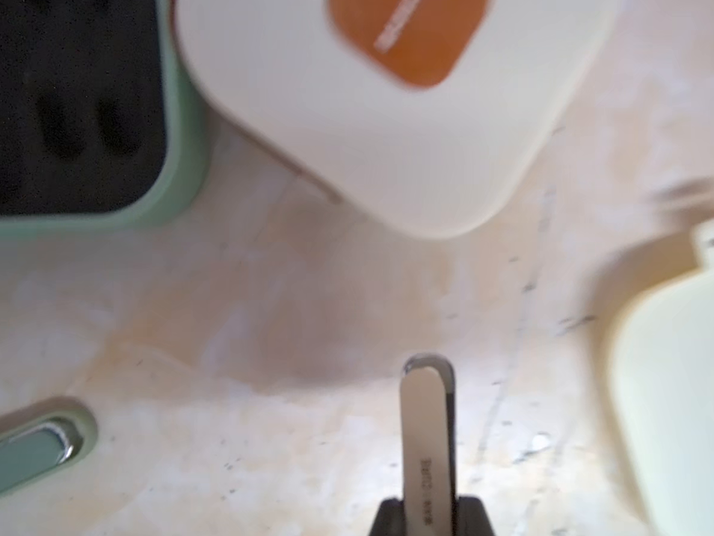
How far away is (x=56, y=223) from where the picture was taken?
13.7cm

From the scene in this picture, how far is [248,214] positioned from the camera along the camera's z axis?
0.147 m

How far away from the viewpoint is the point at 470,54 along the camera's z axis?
0.111 m

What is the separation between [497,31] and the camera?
0.363ft

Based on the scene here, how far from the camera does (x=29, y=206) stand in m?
0.141

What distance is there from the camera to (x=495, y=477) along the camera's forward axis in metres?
0.141

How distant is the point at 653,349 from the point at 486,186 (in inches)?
3.61

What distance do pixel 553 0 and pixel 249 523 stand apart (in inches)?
7.31

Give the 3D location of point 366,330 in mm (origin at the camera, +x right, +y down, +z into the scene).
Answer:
(4, 21, 144)

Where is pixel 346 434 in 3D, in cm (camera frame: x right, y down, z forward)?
(-0.3, 5.6, 14.5)

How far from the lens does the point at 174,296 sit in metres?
0.150

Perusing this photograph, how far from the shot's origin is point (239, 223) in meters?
0.147

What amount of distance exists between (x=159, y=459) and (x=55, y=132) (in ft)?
0.339

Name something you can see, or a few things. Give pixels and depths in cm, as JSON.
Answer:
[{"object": "closed cream case", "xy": [394, 71], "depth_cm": 11.4}, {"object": "open mint case", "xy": [0, 77], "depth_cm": 14.3}, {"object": "cream-handled nail clipper", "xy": [427, 434], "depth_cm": 8.9}]

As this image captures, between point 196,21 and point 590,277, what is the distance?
14.2 cm
